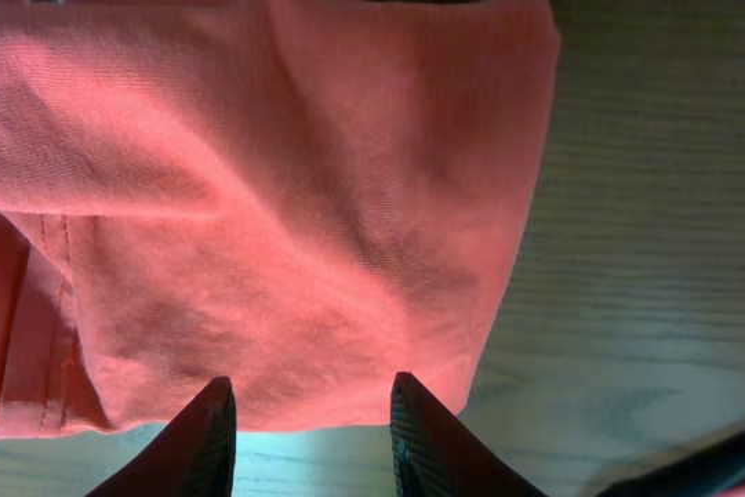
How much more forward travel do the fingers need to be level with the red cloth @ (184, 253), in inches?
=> Around 2.5 in
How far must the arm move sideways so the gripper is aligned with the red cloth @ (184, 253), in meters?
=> Left by 0.043 m
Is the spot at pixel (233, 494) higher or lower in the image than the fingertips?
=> Lower
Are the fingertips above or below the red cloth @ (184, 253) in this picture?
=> Below
